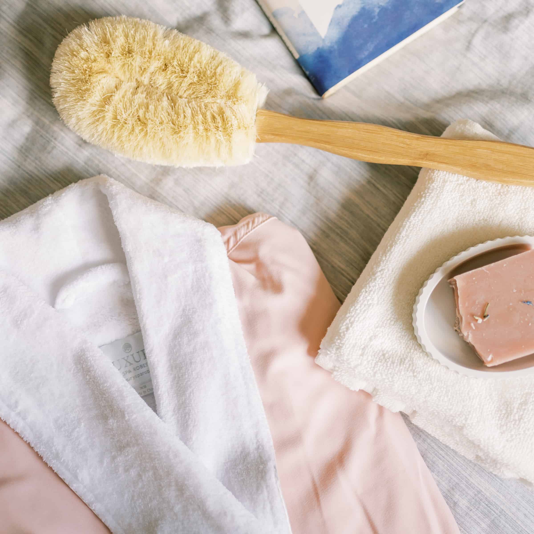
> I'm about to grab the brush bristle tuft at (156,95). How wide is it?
85 mm
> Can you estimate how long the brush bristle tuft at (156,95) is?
134 mm
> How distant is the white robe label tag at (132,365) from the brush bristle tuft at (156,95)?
176 mm
